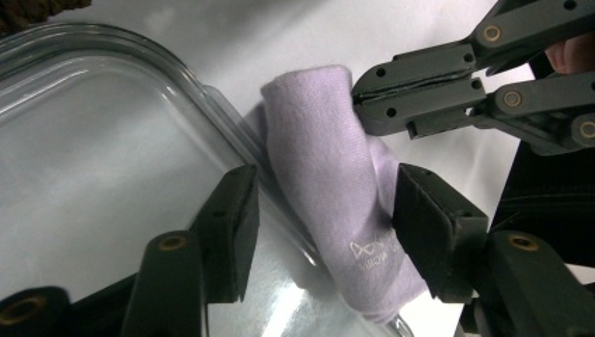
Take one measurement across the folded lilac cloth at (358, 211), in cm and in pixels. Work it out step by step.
True size ≈ 8.3 cm
Edges: (285, 73), (407, 302)
Size in the image = sqrt((407 - 285)^2 + (302 - 73)^2) = 259 px
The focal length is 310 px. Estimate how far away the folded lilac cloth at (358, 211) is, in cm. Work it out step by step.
Distance = focal length * true size / size in the image = 310 * 8.3 / 259 = 9.9 cm
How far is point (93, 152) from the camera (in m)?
0.09
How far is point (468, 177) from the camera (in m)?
0.21
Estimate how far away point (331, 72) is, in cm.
9.4
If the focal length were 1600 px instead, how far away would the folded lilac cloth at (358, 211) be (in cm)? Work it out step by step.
Distance = focal length * true size / size in the image = 1600 * 8.3 / 259 = 51.3 cm
